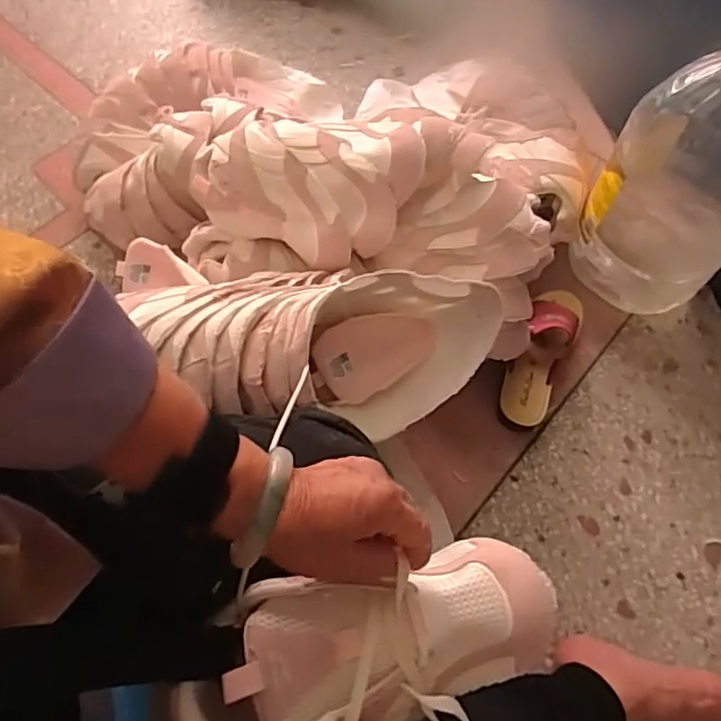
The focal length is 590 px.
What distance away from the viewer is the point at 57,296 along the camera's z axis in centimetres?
26.1

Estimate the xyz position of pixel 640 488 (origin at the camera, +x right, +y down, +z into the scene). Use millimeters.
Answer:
(367, 167, 784)

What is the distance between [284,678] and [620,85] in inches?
38.91

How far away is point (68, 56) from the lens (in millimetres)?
1115

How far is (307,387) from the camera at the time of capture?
527 millimetres

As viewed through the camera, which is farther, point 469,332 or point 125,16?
point 125,16

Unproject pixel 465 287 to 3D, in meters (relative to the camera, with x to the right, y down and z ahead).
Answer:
(0.103, -0.072, 0.570)

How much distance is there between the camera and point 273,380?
553mm

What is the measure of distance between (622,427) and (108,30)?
47.42 inches

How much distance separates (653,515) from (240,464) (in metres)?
0.646

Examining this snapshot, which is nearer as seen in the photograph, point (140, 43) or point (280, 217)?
point (280, 217)

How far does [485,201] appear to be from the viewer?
0.667 meters

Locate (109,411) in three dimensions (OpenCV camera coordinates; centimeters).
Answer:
(-11.4, 2.3, 27.7)

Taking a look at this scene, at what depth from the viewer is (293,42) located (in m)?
1.137

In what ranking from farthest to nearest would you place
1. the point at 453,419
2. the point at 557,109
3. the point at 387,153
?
1. the point at 557,109
2. the point at 453,419
3. the point at 387,153

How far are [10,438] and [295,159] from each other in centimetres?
47.9

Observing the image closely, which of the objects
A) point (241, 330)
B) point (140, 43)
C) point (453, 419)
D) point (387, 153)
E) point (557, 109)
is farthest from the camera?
point (140, 43)

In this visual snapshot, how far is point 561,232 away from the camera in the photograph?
2.815ft

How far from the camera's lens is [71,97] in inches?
42.05

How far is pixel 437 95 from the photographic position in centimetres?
104.4

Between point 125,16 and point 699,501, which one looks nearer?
point 699,501

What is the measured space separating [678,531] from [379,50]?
975 mm

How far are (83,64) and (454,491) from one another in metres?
1.027
